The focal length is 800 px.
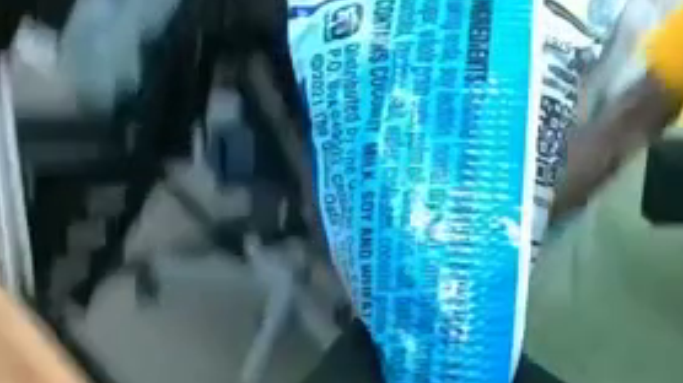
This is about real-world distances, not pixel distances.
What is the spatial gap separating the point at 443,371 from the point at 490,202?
18mm

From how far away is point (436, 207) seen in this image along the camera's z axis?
0.082 meters

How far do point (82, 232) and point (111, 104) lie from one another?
0.129m

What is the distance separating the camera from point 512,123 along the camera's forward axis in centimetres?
8.1

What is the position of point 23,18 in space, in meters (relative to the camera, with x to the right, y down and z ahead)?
(-0.222, -0.121, 0.563)

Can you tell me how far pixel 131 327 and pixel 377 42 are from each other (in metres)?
1.932

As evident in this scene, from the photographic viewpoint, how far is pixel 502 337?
7.8cm

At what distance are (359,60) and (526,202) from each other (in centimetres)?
2.4

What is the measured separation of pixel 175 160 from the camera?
83.9 centimetres

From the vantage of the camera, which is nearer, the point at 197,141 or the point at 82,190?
the point at 82,190

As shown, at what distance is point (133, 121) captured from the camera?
79.9cm

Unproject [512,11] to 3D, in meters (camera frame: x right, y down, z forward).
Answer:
(0.018, -0.019, 0.083)

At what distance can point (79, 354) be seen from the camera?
0.536 meters

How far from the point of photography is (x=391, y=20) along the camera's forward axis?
86 mm

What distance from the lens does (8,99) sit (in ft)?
1.887

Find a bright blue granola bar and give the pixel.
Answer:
(453, 143)

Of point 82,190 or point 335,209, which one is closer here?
point 335,209
